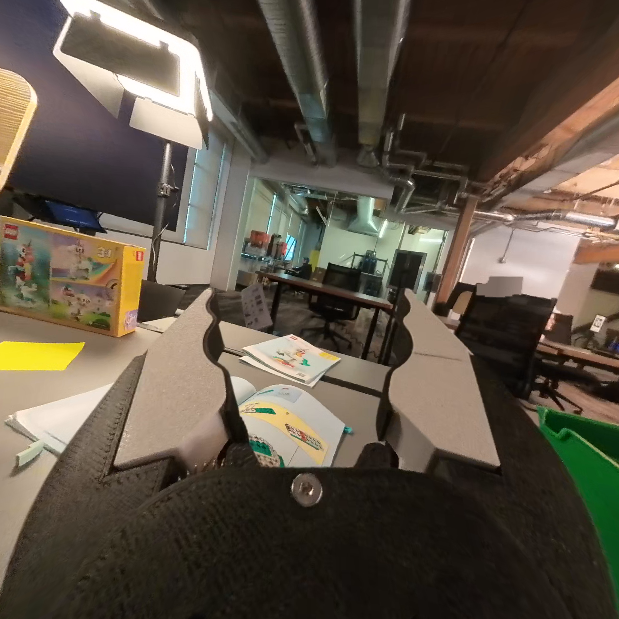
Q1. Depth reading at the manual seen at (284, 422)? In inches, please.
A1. approx. 9.7 inches

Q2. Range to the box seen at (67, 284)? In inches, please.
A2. approx. 15.3 inches

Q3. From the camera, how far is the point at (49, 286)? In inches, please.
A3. approx. 15.3 inches

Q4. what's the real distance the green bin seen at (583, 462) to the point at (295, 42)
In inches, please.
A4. approx. 128.8 inches

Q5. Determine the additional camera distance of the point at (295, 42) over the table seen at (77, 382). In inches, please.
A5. approx. 79.8 inches

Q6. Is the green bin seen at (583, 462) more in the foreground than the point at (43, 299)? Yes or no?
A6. yes

